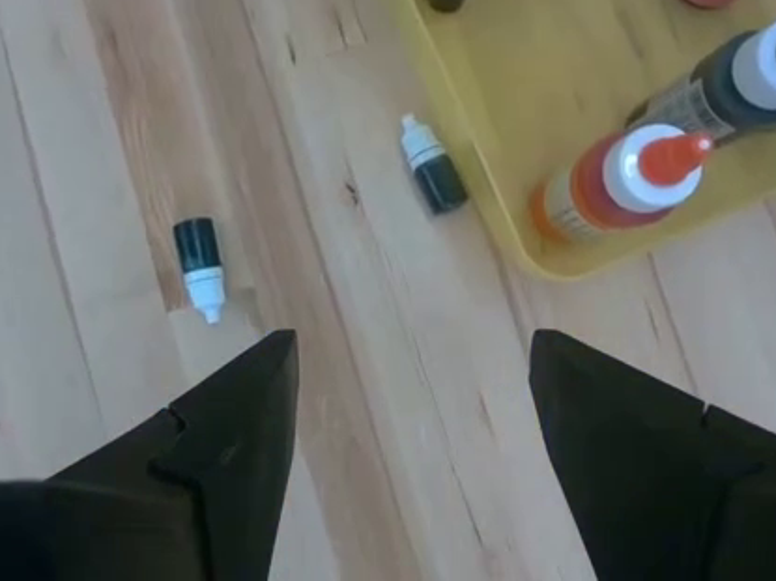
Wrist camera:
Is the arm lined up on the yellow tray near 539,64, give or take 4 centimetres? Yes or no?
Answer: No.
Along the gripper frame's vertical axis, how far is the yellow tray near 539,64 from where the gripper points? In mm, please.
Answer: Up by 36 millimetres.
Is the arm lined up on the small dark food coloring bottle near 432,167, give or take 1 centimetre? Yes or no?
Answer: No.
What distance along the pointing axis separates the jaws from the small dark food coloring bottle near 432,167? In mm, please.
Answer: Around 176 millimetres.
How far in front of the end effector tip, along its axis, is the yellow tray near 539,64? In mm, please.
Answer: Around 212 millimetres.
